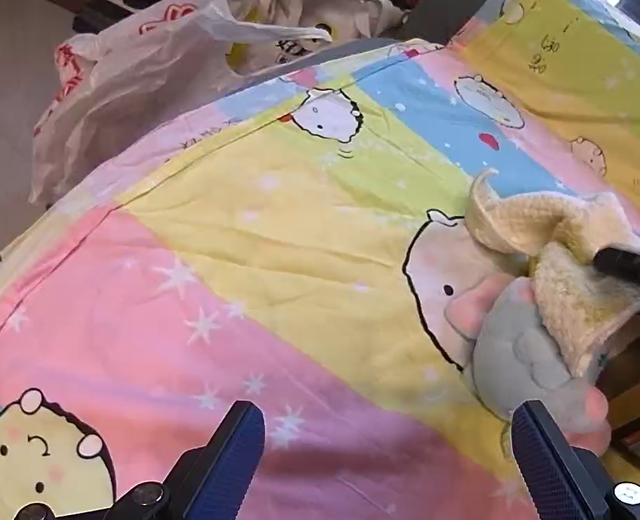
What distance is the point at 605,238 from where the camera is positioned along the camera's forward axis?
220 millimetres

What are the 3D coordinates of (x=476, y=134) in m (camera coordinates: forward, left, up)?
(0.410, -0.155, 0.131)

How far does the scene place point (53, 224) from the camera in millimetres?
217

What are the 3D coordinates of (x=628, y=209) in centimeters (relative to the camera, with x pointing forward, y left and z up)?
(45.6, -39.3, 7.4)

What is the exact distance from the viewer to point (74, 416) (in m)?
0.163

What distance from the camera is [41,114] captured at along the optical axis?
793 mm

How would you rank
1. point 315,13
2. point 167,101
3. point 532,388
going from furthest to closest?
point 315,13 > point 167,101 > point 532,388

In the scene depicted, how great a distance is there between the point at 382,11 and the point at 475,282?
46.0 centimetres

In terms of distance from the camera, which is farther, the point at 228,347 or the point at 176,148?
the point at 176,148

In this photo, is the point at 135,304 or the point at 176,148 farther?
the point at 176,148

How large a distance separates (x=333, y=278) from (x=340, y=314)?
2.3 centimetres

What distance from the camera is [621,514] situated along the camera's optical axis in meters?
0.055

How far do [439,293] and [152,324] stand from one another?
0.176 metres

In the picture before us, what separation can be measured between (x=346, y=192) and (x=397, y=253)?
0.183 feet

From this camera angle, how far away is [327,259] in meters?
0.259

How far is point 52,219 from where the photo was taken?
21.9cm

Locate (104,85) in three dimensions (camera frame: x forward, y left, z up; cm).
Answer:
(42.3, 25.1, 19.8)

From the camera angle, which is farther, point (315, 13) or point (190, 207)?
point (315, 13)

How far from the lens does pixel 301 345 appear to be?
0.221m

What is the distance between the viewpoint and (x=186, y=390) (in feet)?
0.618

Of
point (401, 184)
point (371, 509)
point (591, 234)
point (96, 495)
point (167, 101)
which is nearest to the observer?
point (96, 495)

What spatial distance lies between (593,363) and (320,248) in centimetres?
18.2

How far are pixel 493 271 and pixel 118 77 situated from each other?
1.427 feet
